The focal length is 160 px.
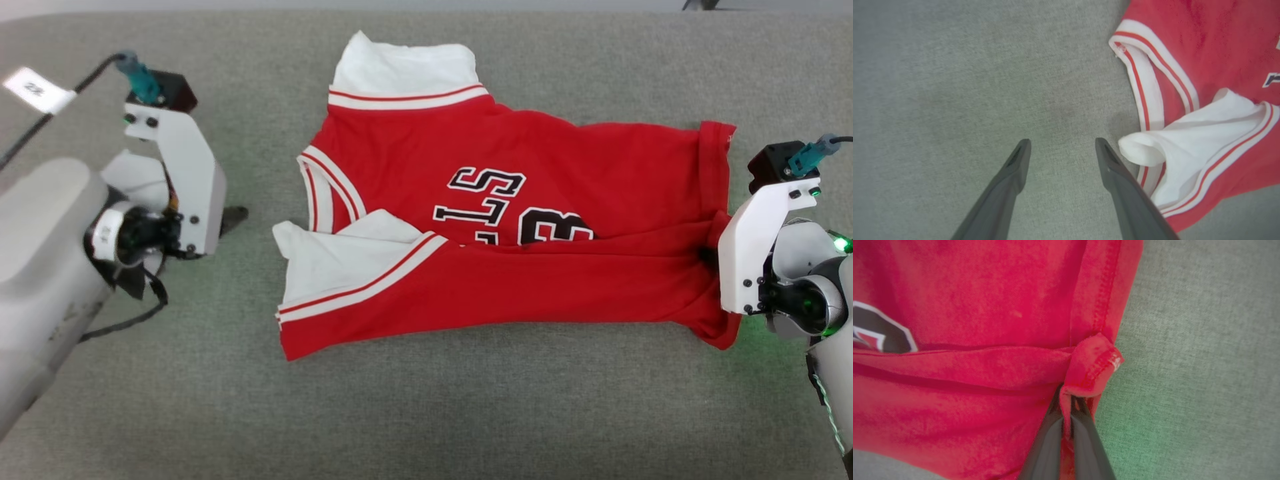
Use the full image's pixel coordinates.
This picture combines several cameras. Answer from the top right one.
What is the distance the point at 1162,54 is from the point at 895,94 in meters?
0.23

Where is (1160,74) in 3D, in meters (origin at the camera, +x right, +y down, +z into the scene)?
(0.081, -0.045, 0.138)

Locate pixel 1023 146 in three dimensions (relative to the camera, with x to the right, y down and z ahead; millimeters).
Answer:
(-25, 11, 94)

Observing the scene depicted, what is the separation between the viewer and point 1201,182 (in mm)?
141

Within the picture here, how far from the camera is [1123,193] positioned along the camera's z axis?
0.229ft

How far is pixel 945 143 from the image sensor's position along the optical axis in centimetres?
14.2

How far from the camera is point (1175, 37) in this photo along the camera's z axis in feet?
0.43

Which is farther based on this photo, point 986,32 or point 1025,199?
point 1025,199

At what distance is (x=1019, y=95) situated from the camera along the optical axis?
138mm

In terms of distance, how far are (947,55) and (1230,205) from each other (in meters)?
0.33

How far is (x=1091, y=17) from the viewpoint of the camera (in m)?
0.13

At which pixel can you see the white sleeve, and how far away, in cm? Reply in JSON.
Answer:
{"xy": [1186, 140], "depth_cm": 13.3}

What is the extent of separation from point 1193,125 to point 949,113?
21.1 cm

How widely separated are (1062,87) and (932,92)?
4.43 inches

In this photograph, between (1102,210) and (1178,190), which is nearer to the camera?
(1178,190)

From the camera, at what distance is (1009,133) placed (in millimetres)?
143

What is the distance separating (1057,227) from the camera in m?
0.16

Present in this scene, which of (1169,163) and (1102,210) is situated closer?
(1169,163)
